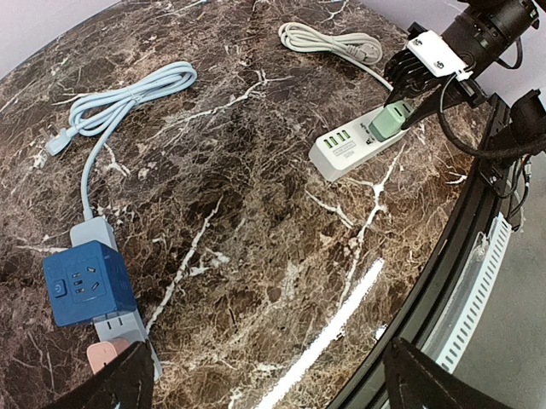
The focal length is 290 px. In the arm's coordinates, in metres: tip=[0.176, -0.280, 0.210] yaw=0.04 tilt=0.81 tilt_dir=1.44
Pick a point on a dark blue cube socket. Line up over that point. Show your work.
Dark blue cube socket: at (88, 281)
Spot straight below the gripper: (236, 332)
Gap right in the image ≈ -0.123 m
Gap up in the image ≈ 0.035 m
Image right, in the arm's axes = (cos(yaw), sin(yaw)) = (cos(0.04), sin(0.04)) = (0.999, 0.040)
Image up, in the arm's axes = (-sin(yaw), cos(yaw)) = (-0.040, 0.999)
Move = gap right · image right + gap up · image up = -0.123 · (0.999, 0.040) + 0.035 · (-0.040, 0.999) = (-0.124, 0.030) m
New position = tip + move = (0.176, -0.280) + (-0.124, 0.030) = (0.052, -0.250) m
Length of the move = √((-0.124)² + 0.030²) = 0.128 m
Lined up already (within 0.02 m)? 0.128 ≥ 0.02, so no
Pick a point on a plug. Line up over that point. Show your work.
Plug: at (61, 141)
Spot straight below the gripper: (236, 332)
Gap right in the image ≈ -0.226 m
Gap up in the image ≈ 0.201 m
Image right, in the arm's axes = (cos(yaw), sin(yaw)) = (cos(0.04), sin(0.04)) = (0.999, 0.040)
Image up, in the arm's axes = (-sin(yaw), cos(yaw)) = (-0.040, 0.999)
Move = gap right · image right + gap up · image up = -0.226 · (0.999, 0.040) + 0.201 · (-0.040, 0.999) = (-0.234, 0.192) m
New position = tip + move = (0.176, -0.280) + (-0.234, 0.192) = (-0.058, -0.088) m
Length of the move = √((-0.234)² + 0.192²) = 0.303 m
Lined up already (within 0.02 m)? 0.303 ≥ 0.02, so no
